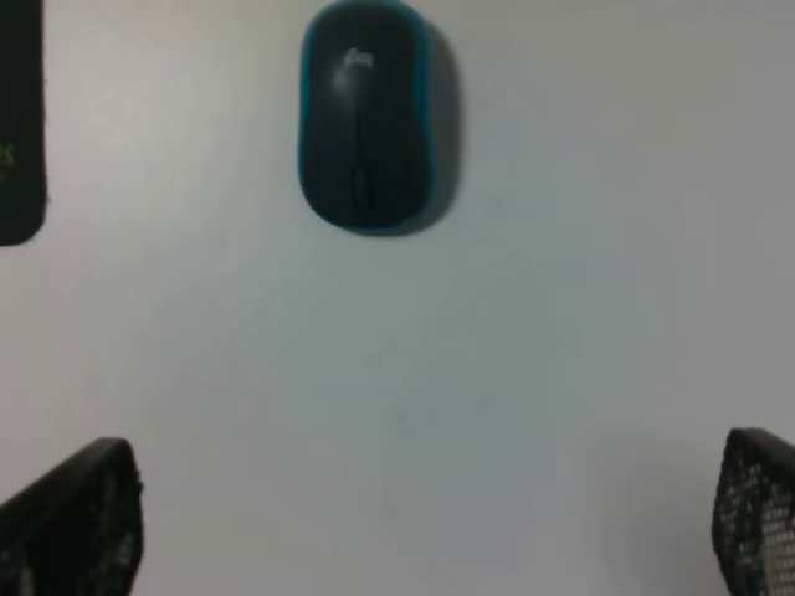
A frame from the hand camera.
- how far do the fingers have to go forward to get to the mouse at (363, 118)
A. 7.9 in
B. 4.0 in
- A.
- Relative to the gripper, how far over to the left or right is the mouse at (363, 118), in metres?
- 0.016 m to the left
